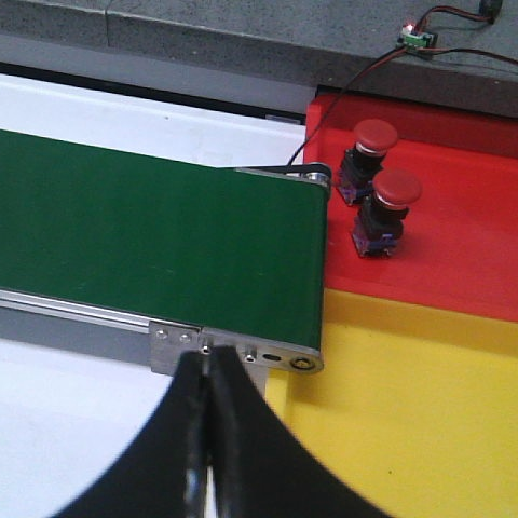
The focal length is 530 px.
Along the gripper frame's vertical axis, how far is the yellow tray at (423, 399) from where the gripper points?
171mm down in the wrist view.
camera to the yellow tray at (423, 399) distance pls
The yellow tray at (423, 399) sits about 391mm away.
does the tool need to go right to center on the yellow tray at (423, 399)
Answer yes or no.
yes
